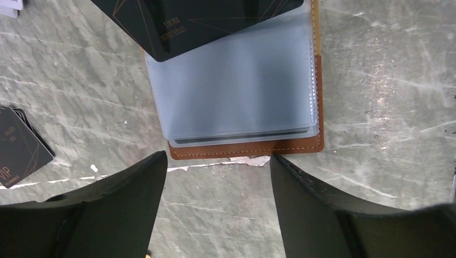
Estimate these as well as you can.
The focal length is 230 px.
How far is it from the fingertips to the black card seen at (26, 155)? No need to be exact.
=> Approximately 181 millimetres.
